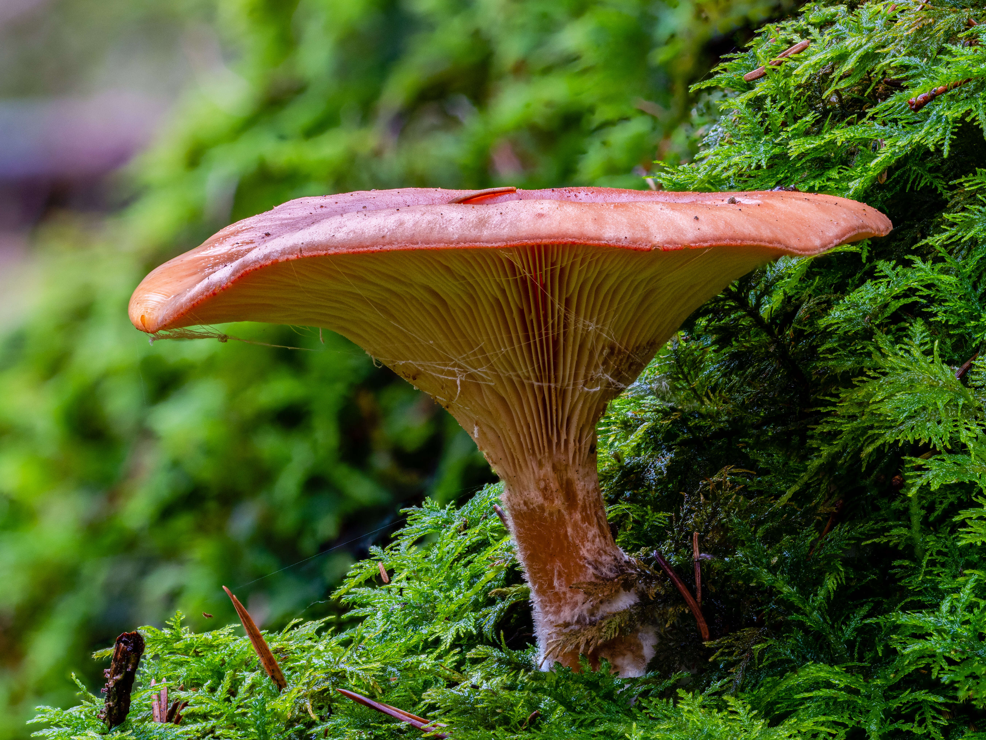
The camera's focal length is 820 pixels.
[INFO] d(the surface at (420, 313), the brown pine needle near (258, 643)): 2 inches
[INFO] depth reading for the brown pine needle near (258, 643): 4 inches
[INFO] more distant of the surface at (675, 447) / the mushroom stem: The surface at (675, 447)
[INFO] camera range to the mushroom cap near (497, 288): 3 inches
[INFO] the surface at (420, 313) distance from lens: 3 inches
[INFO] Distance (the surface at (675, 447), the mushroom cap near (497, 288)): 2 inches
